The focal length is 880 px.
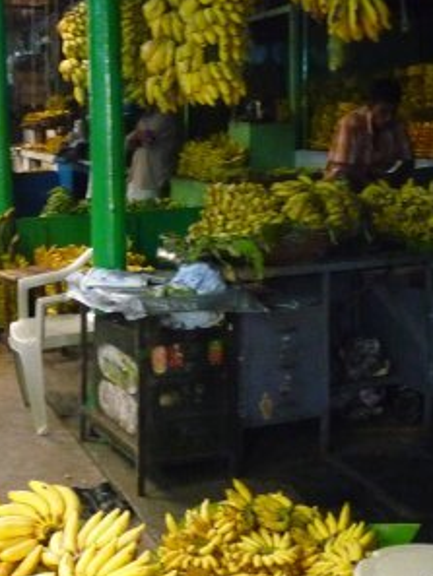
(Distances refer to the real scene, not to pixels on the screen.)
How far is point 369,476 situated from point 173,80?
2422mm

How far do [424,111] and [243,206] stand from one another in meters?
2.46

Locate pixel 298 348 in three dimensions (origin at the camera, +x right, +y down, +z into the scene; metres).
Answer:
(0.45, 0.33, 5.03)

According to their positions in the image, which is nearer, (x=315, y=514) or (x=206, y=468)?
(x=315, y=514)

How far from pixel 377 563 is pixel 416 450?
273 centimetres

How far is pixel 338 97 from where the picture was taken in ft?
26.8

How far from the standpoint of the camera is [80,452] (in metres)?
5.20

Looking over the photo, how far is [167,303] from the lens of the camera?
4405 mm

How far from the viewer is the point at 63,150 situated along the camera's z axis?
968cm

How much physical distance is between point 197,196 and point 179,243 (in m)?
3.31

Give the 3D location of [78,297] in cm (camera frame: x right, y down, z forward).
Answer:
(-74, 5, 467)

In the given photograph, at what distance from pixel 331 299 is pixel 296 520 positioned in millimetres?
2245

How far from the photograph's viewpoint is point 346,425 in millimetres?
5656

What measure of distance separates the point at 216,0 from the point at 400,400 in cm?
285

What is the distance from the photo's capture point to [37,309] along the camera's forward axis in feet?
17.8

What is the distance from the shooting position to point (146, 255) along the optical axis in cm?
750

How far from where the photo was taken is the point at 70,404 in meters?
6.04

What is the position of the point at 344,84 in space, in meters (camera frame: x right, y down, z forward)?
(1.20, -1.92, 8.24)

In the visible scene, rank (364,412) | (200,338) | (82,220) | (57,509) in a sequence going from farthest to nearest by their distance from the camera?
1. (82,220)
2. (364,412)
3. (200,338)
4. (57,509)

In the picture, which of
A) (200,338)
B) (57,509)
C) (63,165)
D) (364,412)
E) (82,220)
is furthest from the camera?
(63,165)

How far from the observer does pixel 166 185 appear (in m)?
9.19

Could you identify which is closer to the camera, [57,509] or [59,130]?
[57,509]

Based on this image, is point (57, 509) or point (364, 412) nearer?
point (57, 509)
